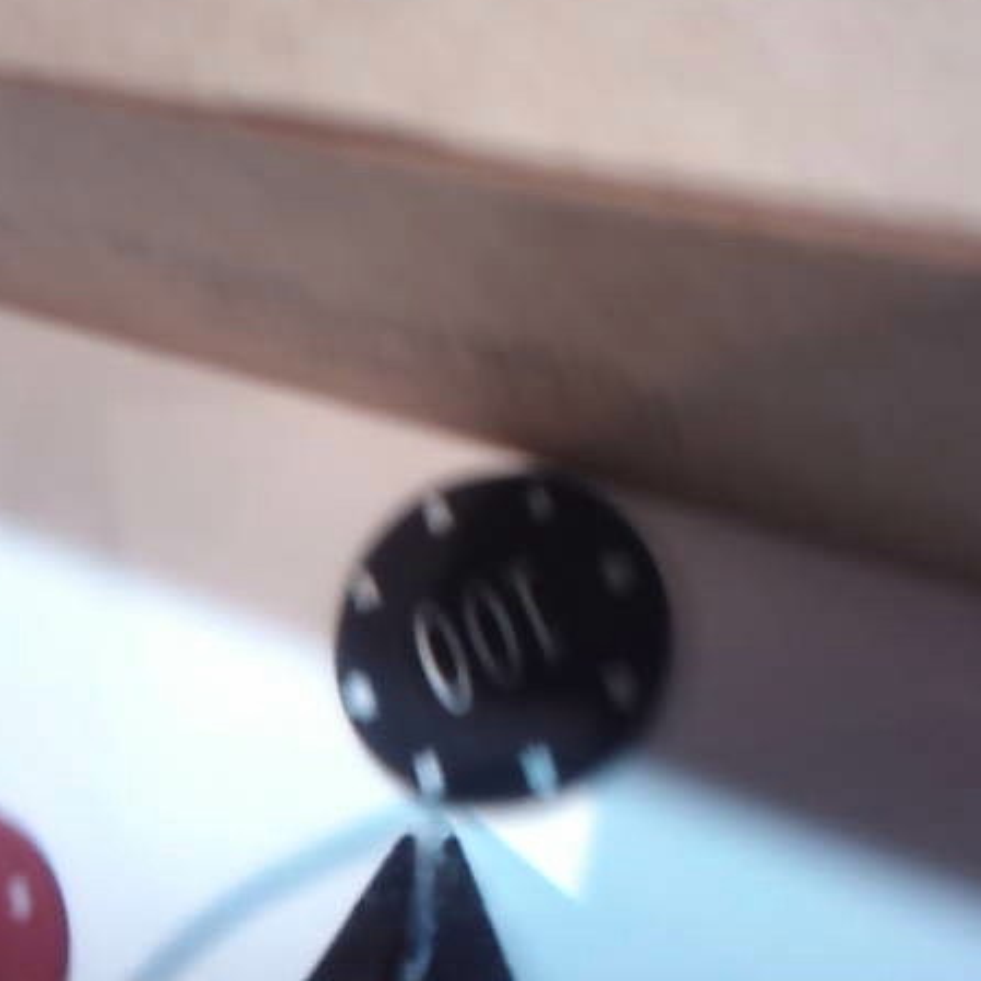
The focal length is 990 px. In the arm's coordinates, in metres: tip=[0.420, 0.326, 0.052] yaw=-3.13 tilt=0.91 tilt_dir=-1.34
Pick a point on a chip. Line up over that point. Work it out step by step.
Chip: at (503, 634)
Going straight down, the gripper lands at: (465, 835)
Gap right in the image ≈ 0.004 m
Gap up in the image ≈ 0.021 m
Image right, in the arm's axes = (cos(yaw), sin(yaw)) = (cos(-3.13), sin(-3.13)) = (-1.000, -0.012)
Image up, in the arm's axes = (-sin(yaw), cos(yaw)) = (0.012, -1.000)
Move = gap right × image right + gap up × image up = 0.004 × (-1.000, -0.012) + 0.021 × (0.012, -1.000) = (-0.004, -0.021) m
New position = tip + move = (0.420, 0.326) + (-0.004, -0.021) = (0.416, 0.305) m
Length of the move = √((-0.004)² + (-0.021)²) = 0.021 m
Lined up before the move (within 0.02 m)? 0.021 ≥ 0.02, so no
